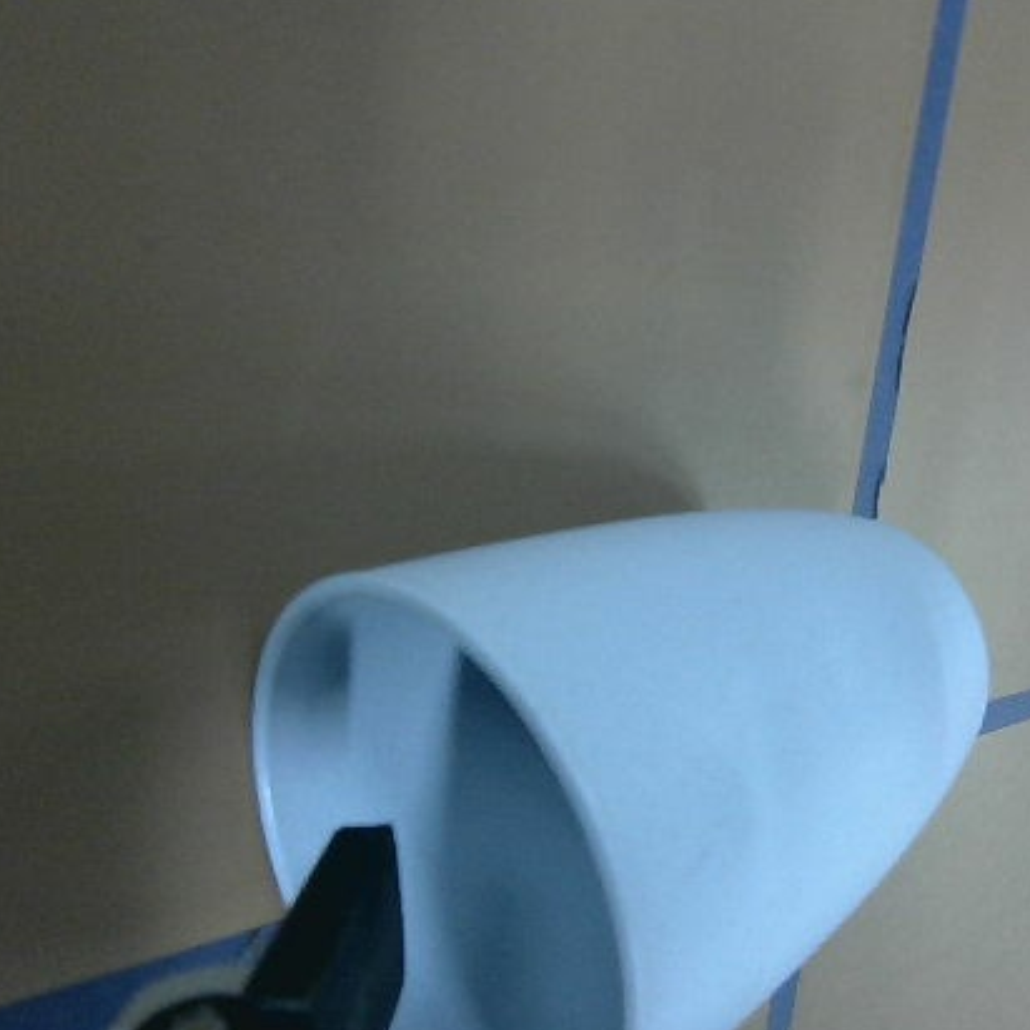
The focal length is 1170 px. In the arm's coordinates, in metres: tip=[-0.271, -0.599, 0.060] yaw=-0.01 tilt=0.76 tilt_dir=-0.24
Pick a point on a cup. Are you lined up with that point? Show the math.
Cup: pixel (655, 743)
Spot straight below the gripper: (746, 846)
Gap right in the picture ≈ -0.022 m
Gap up in the picture ≈ 0.027 m
Picture right, in the arm's axes = (cos(yaw), sin(yaw)) = (cos(-0.01), sin(-0.01)) = (1.000, -0.010)
Picture up, in the arm's axes = (-sin(yaw), cos(yaw)) = (0.010, 1.000)
Move = gap right × picture right + gap up × picture up = -0.022 × (1.000, -0.010) + 0.027 × (0.010, 1.000) = (-0.022, 0.027) m
Target = tip + move = (-0.271, -0.599) + (-0.022, 0.027) = (-0.293, -0.572) m
Length of the move = √((-0.022)² + 0.027²) = 0.035 m
Lined up (within 0.02 m)? 0.035 ≥ 0.02, so no
